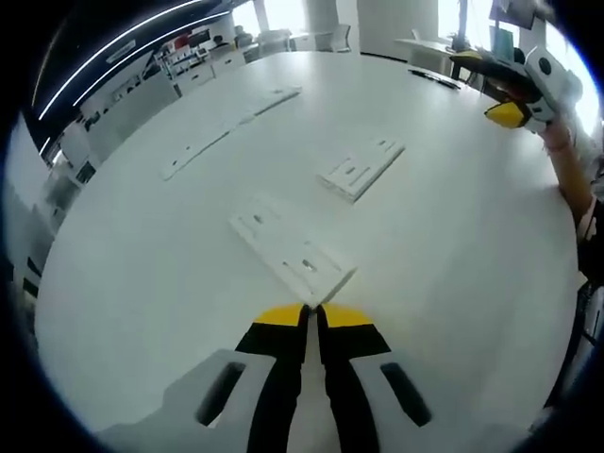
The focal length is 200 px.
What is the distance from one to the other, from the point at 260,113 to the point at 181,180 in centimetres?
16.8

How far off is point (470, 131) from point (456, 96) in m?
0.186

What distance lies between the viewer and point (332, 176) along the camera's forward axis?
18.4 centimetres

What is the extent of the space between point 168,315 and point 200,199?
0.126 meters

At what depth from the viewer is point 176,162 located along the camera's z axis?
0.839ft

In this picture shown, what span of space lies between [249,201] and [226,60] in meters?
2.350

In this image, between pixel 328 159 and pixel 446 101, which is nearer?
pixel 328 159

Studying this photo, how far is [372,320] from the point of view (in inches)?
4.48

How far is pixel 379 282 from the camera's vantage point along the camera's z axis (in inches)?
5.00

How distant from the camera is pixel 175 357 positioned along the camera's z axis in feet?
0.347

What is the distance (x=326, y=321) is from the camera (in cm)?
8.8

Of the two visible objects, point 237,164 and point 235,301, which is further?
point 237,164

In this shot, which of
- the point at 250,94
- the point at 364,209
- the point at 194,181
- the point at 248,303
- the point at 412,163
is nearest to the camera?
the point at 248,303

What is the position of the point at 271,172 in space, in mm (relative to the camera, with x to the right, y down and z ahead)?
(-41, -52, 202)

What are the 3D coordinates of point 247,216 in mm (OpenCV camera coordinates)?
(-56, -5, 173)

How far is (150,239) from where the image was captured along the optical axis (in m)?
0.176

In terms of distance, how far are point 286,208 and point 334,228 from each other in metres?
0.047

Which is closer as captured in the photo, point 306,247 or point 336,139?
point 306,247

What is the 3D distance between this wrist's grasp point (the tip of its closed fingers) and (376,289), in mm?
47

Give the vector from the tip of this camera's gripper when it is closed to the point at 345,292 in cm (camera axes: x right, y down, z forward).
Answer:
(2.6, -0.4, 0.3)

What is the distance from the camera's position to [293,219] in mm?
165

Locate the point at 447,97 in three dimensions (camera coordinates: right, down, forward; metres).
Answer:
(0.294, -0.266, 0.291)

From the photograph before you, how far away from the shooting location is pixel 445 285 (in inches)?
4.57

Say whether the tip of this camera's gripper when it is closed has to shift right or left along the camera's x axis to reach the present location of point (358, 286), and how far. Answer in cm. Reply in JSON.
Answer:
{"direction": "right", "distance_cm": 3.4}

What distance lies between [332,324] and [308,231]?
83 mm

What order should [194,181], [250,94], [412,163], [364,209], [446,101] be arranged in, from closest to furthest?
1. [364,209]
2. [412,163]
3. [194,181]
4. [446,101]
5. [250,94]

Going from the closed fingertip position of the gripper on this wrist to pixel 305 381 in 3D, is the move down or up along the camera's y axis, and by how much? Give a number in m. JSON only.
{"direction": "down", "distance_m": 0.050}
